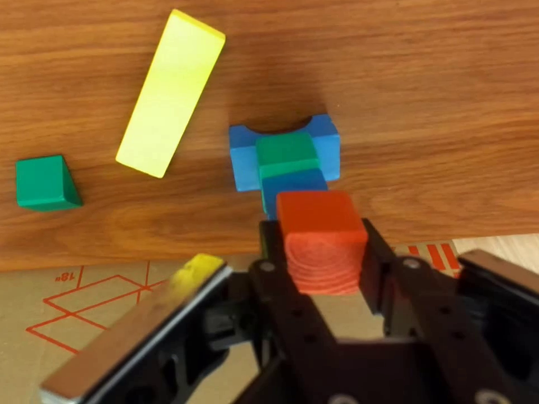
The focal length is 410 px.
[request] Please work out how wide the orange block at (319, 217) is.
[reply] I'd estimate 30 mm.
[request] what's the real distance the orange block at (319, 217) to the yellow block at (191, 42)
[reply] Approximately 117 mm.
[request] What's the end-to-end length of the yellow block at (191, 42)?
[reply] Approximately 91 mm.
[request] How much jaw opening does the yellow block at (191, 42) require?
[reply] Somewhere near 29 mm.
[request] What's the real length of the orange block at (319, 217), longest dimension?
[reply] I'd say 42 mm.
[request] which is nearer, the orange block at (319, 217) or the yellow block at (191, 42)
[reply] The orange block is the nearer one.
